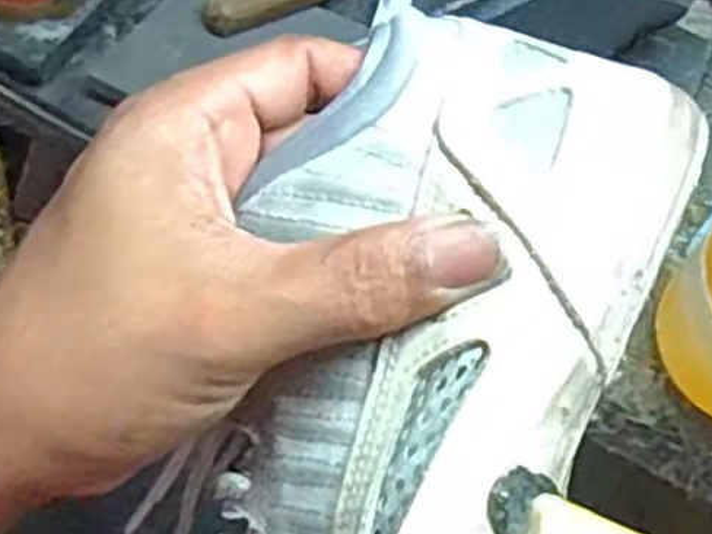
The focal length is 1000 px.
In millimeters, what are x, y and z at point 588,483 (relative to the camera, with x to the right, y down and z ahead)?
(122, 112, 550)

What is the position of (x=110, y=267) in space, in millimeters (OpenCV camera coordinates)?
(-52, 0, 212)

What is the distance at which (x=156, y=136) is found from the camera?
22.2 centimetres

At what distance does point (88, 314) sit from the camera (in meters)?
0.21

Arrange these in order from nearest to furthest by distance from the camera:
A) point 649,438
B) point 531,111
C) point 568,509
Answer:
1. point 568,509
2. point 531,111
3. point 649,438

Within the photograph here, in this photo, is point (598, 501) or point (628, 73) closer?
point (628, 73)

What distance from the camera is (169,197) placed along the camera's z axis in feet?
0.72

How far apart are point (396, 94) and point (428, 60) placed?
0.040 ft

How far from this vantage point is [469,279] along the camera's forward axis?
220 millimetres

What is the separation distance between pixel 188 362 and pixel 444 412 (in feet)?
0.18

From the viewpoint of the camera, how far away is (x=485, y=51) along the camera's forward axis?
0.25 m

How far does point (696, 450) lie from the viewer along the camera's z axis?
494 millimetres

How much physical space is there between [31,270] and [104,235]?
0.059 feet

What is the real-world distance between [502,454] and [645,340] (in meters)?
0.30

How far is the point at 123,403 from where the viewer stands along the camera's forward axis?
211mm

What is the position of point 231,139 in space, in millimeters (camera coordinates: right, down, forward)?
(-30, -30, 234)

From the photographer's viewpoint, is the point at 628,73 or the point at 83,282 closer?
the point at 83,282

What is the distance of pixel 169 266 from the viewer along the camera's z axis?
8.43 inches

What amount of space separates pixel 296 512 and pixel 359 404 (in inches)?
1.12

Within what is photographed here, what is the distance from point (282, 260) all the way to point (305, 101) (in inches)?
2.00

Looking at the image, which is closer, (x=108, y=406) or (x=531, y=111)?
(x=108, y=406)

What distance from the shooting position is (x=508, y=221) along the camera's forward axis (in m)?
0.23

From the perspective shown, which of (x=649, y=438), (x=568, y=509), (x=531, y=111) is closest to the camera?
(x=568, y=509)
